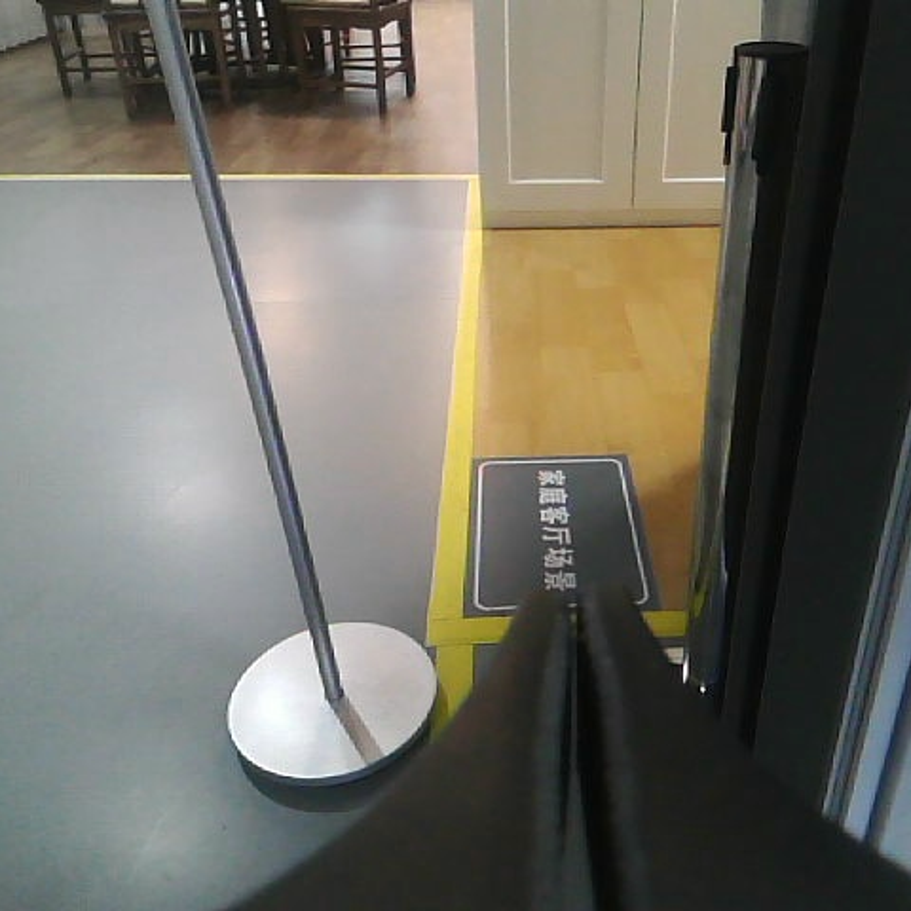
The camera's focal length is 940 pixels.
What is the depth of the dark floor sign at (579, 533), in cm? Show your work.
True span ≈ 30.4 cm
Edges: (471, 537), (641, 532)
Apparent span = sqrt((641 - 471)^2 + (537 - 532)^2) = 170 px
Depth = focal length * true span / apparent span = 940 * 30.4 / 170 = 168.1 cm
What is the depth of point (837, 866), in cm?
6.3
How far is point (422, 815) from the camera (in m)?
0.070
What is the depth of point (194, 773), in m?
1.243
